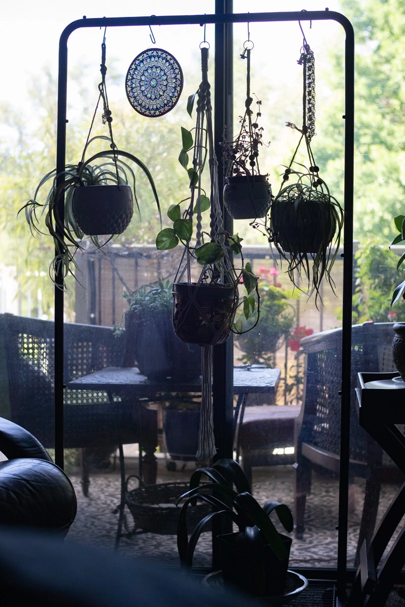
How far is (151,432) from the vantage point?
2180mm

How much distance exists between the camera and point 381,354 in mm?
2131

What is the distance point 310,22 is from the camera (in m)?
1.79

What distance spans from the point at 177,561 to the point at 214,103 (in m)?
1.69

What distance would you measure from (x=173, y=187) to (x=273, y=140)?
15.8 inches

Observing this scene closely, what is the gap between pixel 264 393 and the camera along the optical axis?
2.15 m

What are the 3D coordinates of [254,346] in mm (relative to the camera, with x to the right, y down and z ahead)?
(195, 160, 2156)

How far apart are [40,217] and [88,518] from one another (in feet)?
3.81

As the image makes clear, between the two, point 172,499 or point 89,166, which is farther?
point 172,499

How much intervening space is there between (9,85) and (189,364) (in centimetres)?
127

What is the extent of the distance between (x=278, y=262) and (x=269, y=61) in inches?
28.6

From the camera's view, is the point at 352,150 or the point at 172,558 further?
the point at 172,558

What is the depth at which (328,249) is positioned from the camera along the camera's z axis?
209cm

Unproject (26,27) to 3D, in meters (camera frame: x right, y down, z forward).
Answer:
(-0.66, -1.05, 2.19)

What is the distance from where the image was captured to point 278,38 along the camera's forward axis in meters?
2.09

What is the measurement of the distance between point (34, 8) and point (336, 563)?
2.37m

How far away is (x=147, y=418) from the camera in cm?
218

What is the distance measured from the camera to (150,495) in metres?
2.19

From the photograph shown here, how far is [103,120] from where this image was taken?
1.77 m

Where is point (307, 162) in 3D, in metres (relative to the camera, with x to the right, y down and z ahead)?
(0.38, -0.52, 2.12)
